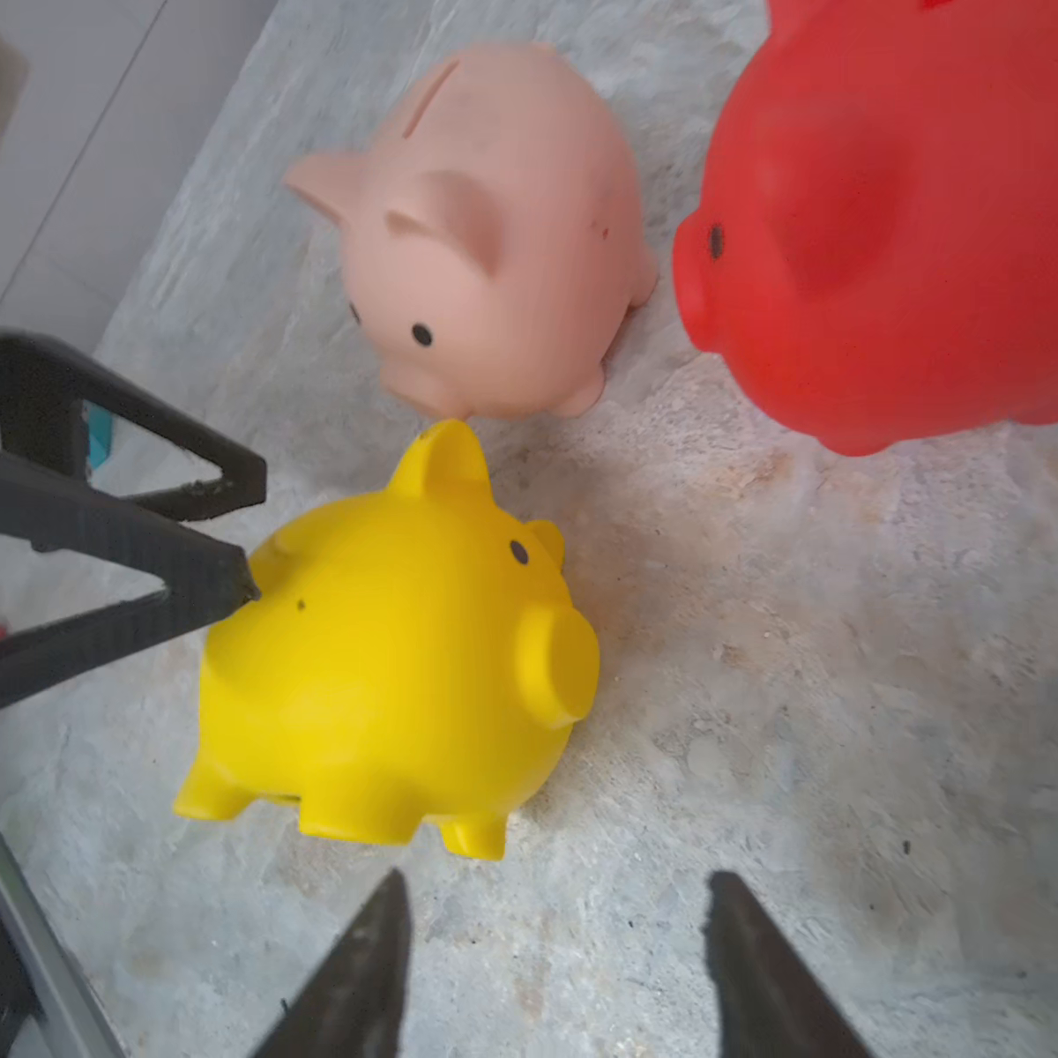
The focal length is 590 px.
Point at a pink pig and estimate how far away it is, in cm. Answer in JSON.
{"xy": [488, 211], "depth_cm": 17.8}
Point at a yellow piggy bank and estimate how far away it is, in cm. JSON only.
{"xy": [399, 685], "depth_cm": 14.5}
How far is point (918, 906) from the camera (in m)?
0.16
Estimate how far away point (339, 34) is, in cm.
47.4
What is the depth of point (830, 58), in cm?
11.9
